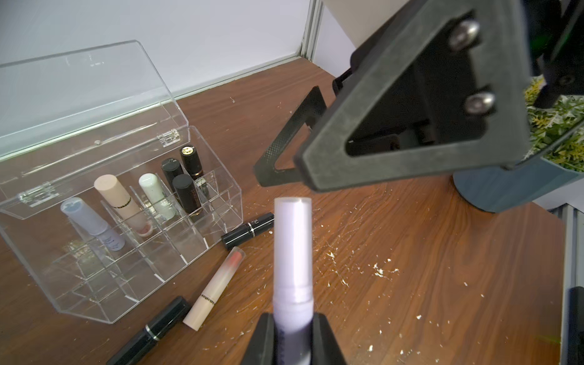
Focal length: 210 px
1. Which one is closer up, the organizer located at [153, 287] or the lilac lipstick located at [292, 254]? Return JSON.
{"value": "lilac lipstick"}
2. Which one is closer up, the point at [191, 26] or the point at [366, 171]? Return JSON.
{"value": "point at [366, 171]"}
3. Which one is closer up, the point at [105, 342] or the point at [489, 95]? Return JSON.
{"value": "point at [489, 95]"}
